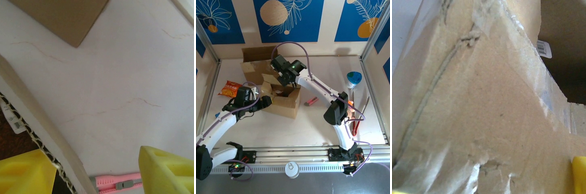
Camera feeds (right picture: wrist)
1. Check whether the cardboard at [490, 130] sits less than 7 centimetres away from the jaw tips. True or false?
True.
